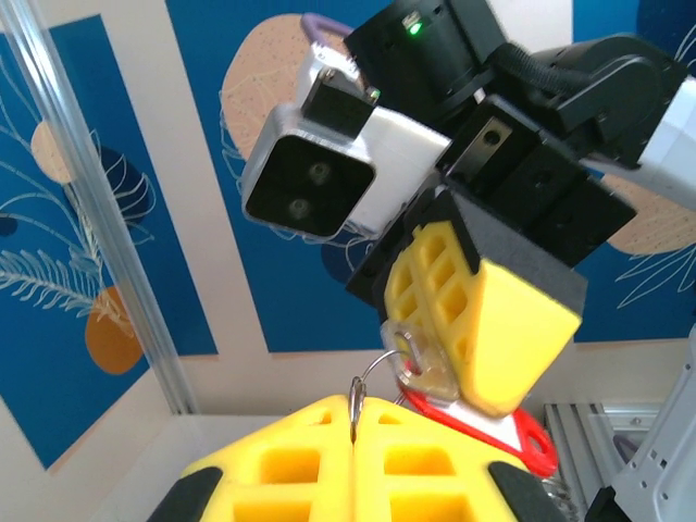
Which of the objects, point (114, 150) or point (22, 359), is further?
point (114, 150)

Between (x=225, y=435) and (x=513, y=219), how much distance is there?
80.9 centimetres

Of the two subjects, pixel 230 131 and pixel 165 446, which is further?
pixel 165 446

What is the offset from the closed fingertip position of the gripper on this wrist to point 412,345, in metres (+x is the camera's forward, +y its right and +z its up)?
(0.027, 0.016, 0.011)

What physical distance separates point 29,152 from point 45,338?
289mm

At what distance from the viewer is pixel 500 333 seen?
115 millimetres

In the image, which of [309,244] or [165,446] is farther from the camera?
[165,446]

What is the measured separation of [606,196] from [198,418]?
91.4 cm

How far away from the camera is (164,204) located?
750 millimetres

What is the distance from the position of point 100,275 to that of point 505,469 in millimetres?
851

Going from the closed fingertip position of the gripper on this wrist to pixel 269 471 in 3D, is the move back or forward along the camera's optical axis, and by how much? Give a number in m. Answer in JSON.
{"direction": "back", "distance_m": 0.021}

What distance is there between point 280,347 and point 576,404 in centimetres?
53.9

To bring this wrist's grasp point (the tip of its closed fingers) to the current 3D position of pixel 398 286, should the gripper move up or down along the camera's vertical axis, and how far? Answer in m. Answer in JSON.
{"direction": "up", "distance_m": 0.025}

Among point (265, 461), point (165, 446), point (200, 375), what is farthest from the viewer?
point (200, 375)

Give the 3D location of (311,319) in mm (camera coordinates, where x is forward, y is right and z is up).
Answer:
(782, -68, -107)

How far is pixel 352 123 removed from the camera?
157mm

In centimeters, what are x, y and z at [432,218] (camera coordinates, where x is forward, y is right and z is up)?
(15.0, 2.9, 1.5)

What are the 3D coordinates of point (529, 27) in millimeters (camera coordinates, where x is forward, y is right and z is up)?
(531, 226, 292)

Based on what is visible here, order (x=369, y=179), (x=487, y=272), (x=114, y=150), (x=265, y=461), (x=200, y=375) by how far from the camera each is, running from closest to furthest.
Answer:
(x=265, y=461), (x=487, y=272), (x=369, y=179), (x=114, y=150), (x=200, y=375)

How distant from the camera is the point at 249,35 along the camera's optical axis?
1.987 ft

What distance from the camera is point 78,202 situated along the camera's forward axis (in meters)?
0.735

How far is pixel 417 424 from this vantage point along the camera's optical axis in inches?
3.02

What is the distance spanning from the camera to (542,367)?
0.381ft

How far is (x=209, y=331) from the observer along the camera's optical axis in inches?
33.38

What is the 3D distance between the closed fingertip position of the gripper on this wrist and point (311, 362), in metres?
0.748

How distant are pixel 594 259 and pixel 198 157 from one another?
0.635 meters

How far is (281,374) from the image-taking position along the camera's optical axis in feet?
2.786
